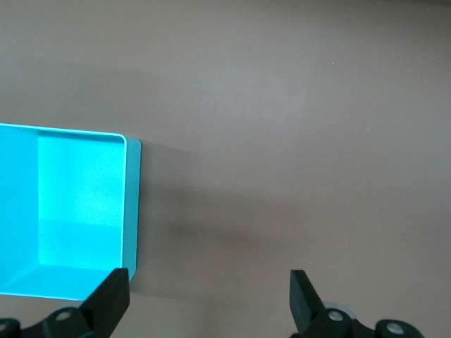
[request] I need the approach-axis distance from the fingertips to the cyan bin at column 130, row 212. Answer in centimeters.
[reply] 37.1
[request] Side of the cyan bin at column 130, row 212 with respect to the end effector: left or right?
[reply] left
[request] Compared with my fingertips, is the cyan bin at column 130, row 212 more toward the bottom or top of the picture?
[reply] top
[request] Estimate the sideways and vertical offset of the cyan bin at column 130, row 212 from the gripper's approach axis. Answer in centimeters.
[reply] left: 18.2 / down: 5.0
